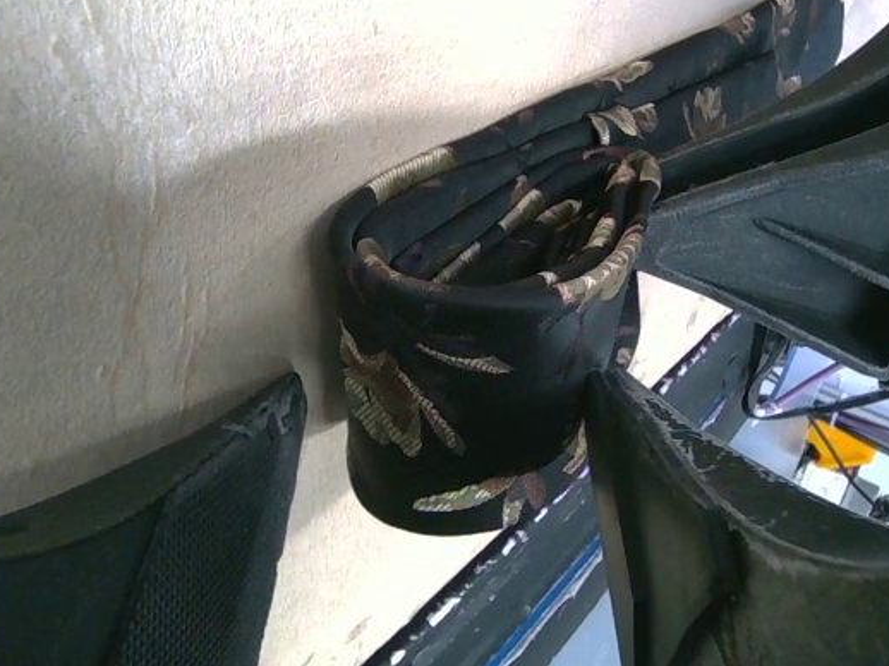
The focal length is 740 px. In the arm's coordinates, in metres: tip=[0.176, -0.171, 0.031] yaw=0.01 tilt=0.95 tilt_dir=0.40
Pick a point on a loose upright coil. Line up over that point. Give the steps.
Loose upright coil: pixel (481, 342)
Spot straight below the gripper: (458, 387)
Gap right in the picture ≈ -0.009 m, ignoring height (the point only appears right of the landing spot because of the viewpoint)
Gap up in the picture ≈ 0.021 m
Picture right, in the arm's axes = (cos(yaw), sin(yaw)) = (cos(0.01), sin(0.01)) = (1.000, 0.010)
Picture up, in the arm's axes = (-sin(yaw), cos(yaw)) = (-0.010, 1.000)
Move = gap right × picture right + gap up × picture up = -0.009 × (1.000, 0.010) + 0.021 × (-0.010, 1.000) = (-0.009, 0.021) m
New position = tip + move = (0.176, -0.171) + (-0.009, 0.021) = (0.167, -0.150) m
Length of the move = √((-0.009)² + 0.021²) = 0.023 m
Lined up before the move (within 0.02 m)? 0.023 ≥ 0.02, so no
